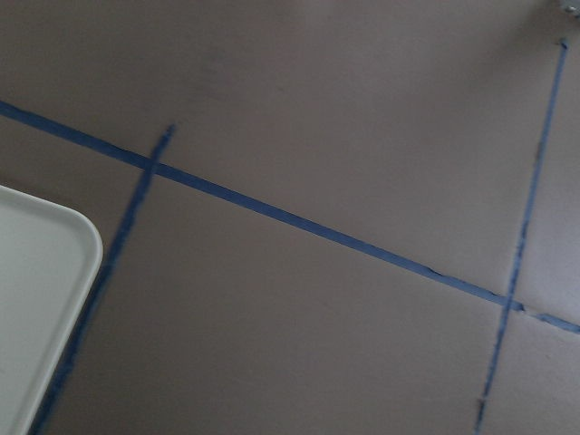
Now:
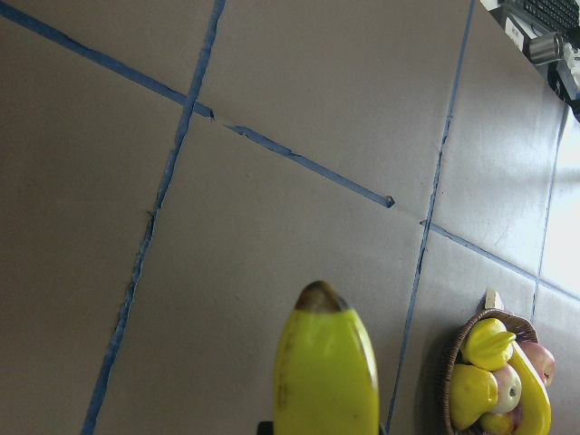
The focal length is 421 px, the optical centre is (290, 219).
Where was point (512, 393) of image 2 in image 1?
out of view
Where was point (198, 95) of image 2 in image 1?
[513, 294]
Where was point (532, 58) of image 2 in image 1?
out of view
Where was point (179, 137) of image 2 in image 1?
[500, 332]
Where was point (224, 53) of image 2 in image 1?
[530, 252]
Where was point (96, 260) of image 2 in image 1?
out of view
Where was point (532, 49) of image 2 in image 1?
out of view
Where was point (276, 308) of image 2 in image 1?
out of view
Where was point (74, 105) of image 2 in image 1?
[434, 321]
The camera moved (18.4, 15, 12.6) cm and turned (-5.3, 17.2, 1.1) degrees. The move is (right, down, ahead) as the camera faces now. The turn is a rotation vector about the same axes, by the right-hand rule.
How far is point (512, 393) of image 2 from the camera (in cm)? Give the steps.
Match in image 1: out of view, so can't triangulate
Depth: about 62.7 cm
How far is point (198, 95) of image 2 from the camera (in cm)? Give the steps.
Match in image 1: (513, 294)
Lens distortion: small
Without the rotation = (513, 294) rotated by (5.3, -17.2, -1.1) degrees = (369, 246)
Parallax in x = 369 - 198 = 171 px
Pixels from centre = 369 - 290 = 79 px
Depth = (focal length * move right - pixels from centre * move ahead) / parallax = (421 * 18.4 - 79 * 12.6) / 171 = (7746.4 - 995.4) / 171 = 6751 / 171 = 39.5 cm
